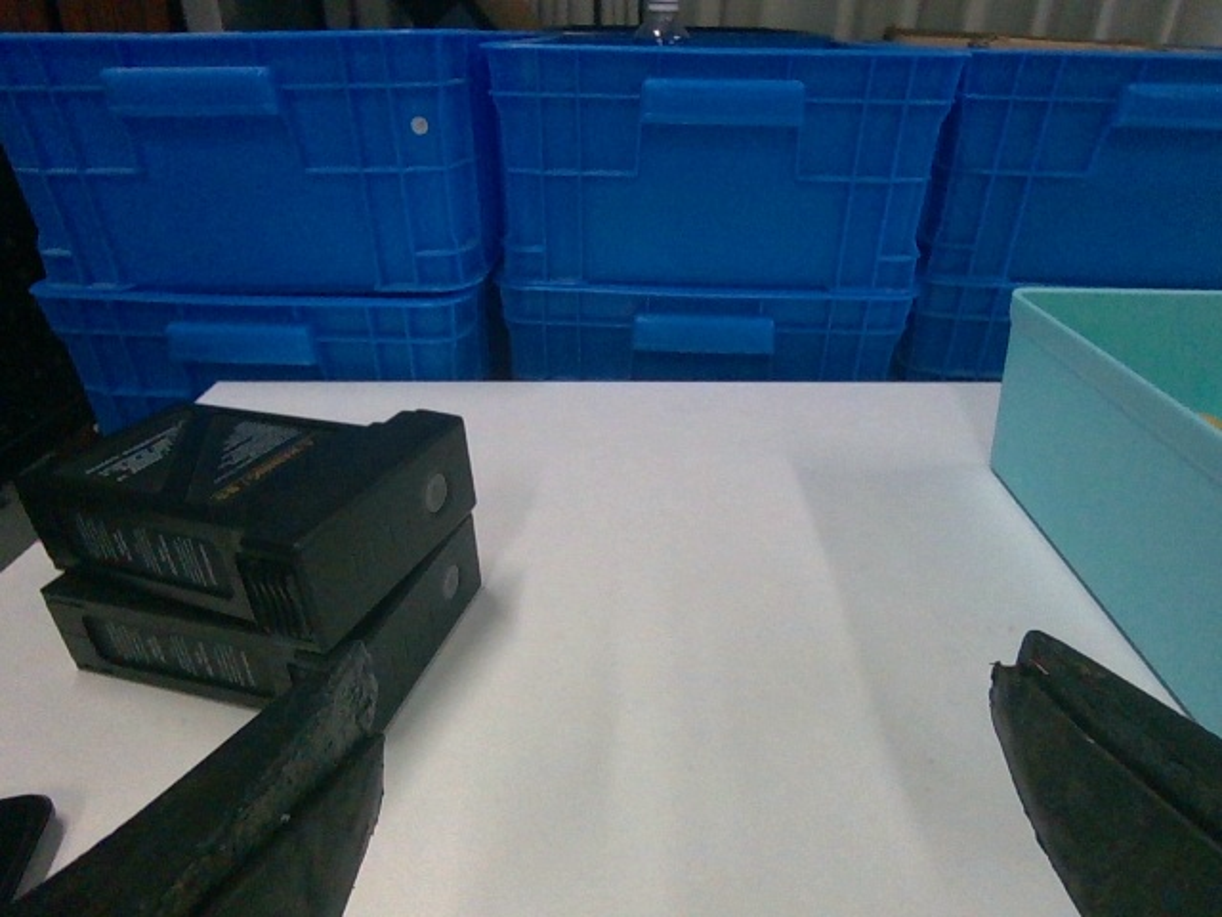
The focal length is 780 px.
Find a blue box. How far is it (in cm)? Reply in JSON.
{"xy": [1079, 157], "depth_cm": 54.0}
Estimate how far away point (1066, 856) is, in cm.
9.1
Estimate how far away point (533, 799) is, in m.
0.256
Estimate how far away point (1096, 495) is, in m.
0.339
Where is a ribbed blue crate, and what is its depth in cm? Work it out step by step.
Location: (569, 333)
Opposite edges: (509, 328), (896, 341)
Apparent span = sqrt((896 - 509)**2 + (341 - 328)**2) = 387 px
True span ~ 29.5 cm
Distance = focal length * true span / apparent span = 780 * 29.5 / 387 = 59.5 cm
